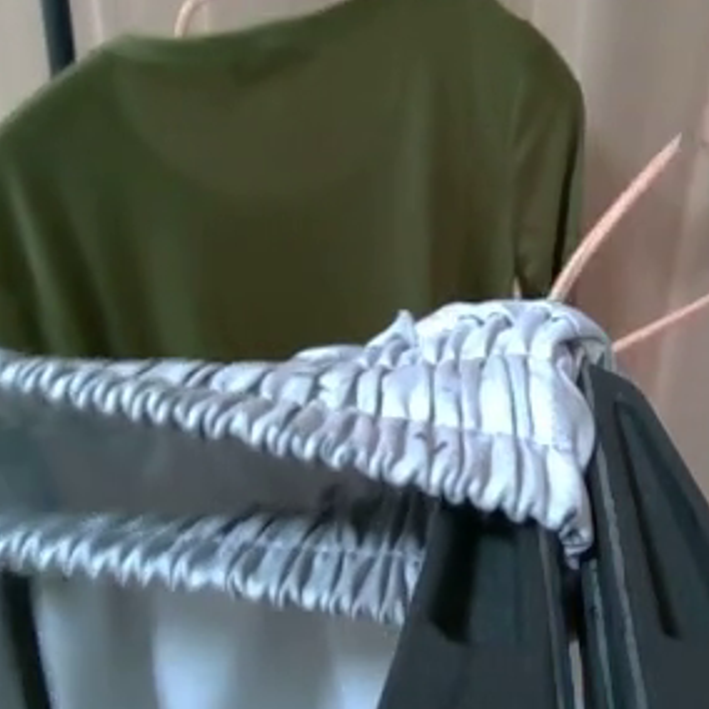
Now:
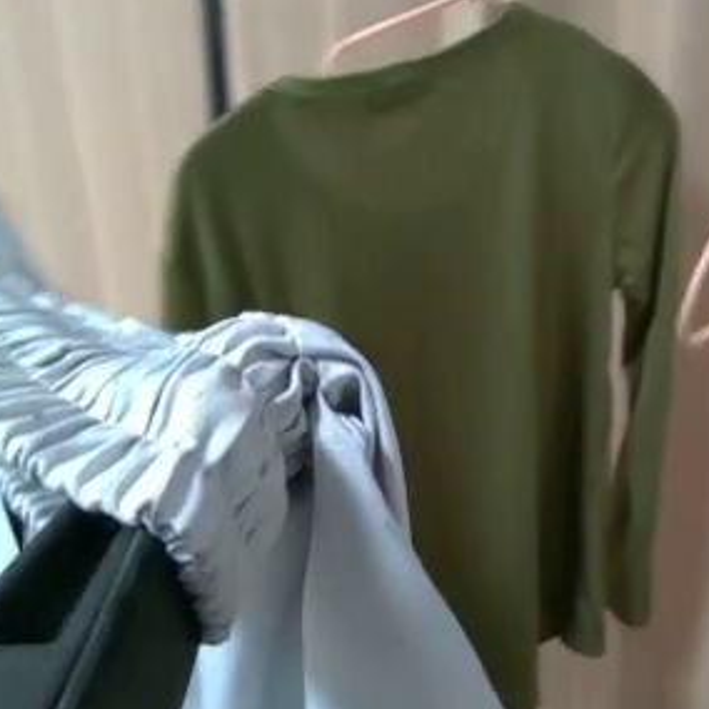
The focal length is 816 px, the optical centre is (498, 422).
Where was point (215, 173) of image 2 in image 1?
[37, 159]
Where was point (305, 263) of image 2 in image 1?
[162, 264]
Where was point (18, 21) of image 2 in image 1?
out of view
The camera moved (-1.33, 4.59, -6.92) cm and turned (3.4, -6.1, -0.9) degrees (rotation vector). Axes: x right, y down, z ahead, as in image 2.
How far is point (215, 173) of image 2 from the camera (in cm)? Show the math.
Same point in image 1: (37, 159)
Lens distortion: too large to triangulate
Depth by eye ≈ 56.9 cm
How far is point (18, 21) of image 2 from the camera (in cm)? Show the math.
Same point in image 1: out of view, so can't triangulate
Depth by eye ≈ 89.2 cm
